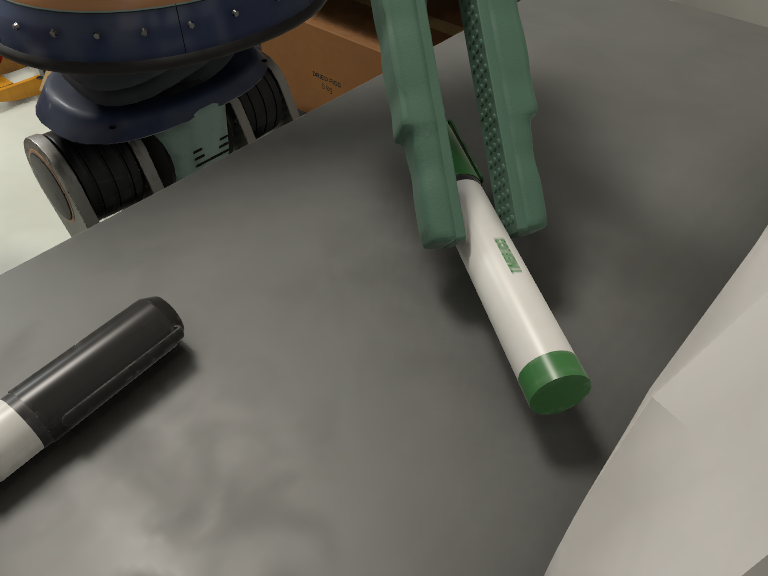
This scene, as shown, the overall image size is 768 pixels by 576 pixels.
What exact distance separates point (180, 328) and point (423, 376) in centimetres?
7.4

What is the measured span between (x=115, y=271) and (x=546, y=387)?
0.500ft

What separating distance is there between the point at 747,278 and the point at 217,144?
0.834 metres

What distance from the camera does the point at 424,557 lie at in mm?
155

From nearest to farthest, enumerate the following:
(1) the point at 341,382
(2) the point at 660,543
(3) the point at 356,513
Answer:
1. (2) the point at 660,543
2. (3) the point at 356,513
3. (1) the point at 341,382

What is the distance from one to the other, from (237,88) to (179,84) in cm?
7.8

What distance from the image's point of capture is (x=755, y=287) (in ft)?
0.307

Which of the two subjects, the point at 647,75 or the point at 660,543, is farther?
the point at 647,75

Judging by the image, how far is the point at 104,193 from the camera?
804 millimetres

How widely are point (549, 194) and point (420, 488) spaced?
144mm

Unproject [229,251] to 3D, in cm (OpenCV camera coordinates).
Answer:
(-5.7, -1.3, 23.3)

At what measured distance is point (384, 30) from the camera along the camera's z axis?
20.6 centimetres

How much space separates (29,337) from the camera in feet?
0.662

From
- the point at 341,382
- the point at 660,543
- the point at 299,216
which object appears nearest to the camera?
the point at 660,543

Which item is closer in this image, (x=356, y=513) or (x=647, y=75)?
(x=356, y=513)

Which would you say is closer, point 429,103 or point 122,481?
point 122,481

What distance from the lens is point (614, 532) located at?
9.1 cm

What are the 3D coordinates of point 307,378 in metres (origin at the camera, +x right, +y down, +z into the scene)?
(-0.023, 0.027, 0.193)

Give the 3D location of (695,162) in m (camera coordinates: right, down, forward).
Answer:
(0.138, -0.056, 0.282)

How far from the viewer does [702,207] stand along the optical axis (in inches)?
10.17

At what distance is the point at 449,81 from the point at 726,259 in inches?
6.46

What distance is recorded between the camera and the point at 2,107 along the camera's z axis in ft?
7.917

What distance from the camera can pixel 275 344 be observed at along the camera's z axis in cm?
20.2
